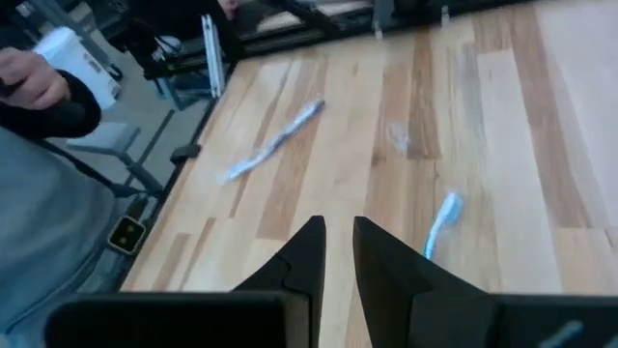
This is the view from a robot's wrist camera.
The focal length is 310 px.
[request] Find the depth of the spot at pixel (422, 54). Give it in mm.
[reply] Estimated at 482 mm.
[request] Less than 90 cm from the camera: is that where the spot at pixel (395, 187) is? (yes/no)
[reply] yes
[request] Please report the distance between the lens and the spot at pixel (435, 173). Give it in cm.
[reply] The depth is 36 cm.
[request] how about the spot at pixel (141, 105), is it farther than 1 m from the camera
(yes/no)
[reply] yes
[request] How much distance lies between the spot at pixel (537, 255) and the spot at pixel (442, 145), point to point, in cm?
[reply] Looks like 15 cm.
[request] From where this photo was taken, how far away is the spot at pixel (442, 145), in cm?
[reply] It's roughly 38 cm from the lens.
